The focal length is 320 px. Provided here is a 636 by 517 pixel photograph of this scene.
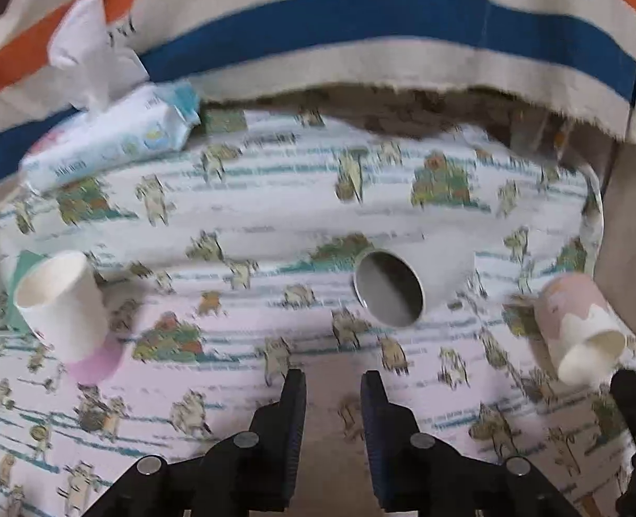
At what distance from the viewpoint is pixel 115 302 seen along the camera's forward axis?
0.321m

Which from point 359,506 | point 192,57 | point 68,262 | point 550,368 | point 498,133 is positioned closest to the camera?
point 359,506

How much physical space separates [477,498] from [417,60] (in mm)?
288

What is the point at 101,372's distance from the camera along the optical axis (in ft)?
0.756

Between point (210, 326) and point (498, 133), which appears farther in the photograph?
point (498, 133)

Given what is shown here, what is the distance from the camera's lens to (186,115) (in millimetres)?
270

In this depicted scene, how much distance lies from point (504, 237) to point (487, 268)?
4.9 cm

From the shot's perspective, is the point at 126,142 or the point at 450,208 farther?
the point at 450,208

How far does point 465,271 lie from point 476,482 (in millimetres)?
277

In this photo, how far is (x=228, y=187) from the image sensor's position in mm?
295

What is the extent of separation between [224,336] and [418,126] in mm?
331

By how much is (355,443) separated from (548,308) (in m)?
0.225

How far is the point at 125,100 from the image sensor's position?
269mm

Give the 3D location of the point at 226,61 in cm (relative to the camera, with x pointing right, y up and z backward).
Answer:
(-10.0, 21.6, -29.3)

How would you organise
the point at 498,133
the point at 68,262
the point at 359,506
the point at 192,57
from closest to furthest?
the point at 359,506
the point at 68,262
the point at 192,57
the point at 498,133

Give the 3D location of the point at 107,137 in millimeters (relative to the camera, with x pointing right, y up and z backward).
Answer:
(-200, 122, -244)

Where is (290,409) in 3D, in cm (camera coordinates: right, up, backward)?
(-0.9, -4.6, -9.0)

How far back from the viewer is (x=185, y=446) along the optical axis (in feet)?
0.632

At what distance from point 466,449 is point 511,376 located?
0.290 feet

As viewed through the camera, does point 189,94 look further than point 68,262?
Yes

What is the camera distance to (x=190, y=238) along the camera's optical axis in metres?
0.312

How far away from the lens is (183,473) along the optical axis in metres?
0.064

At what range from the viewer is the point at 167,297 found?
0.328 meters
